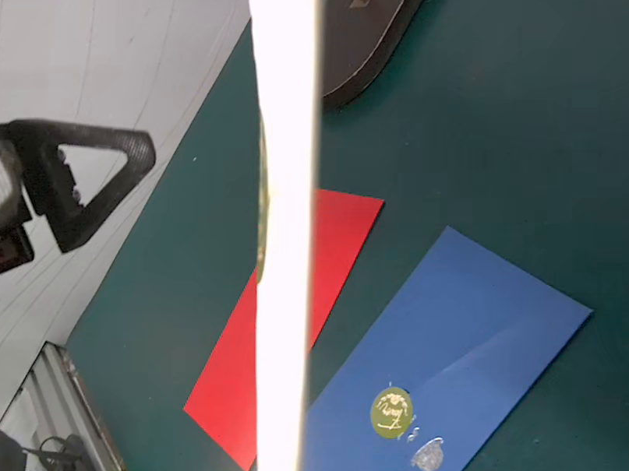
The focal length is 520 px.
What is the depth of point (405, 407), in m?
0.321
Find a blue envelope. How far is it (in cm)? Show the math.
Position in the image: (474, 327)
Opposite edges: (338, 371), (461, 469)
Size in pixels = sqrt((461 - 338)^2 + (469 - 371)^2) = 157 px
Real size: about 10.2 cm
Distance from the camera = focal length * real size / size in pixels = 520 * 10.2 / 157 = 33.8 cm
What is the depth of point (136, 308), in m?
0.604
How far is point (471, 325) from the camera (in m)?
0.313
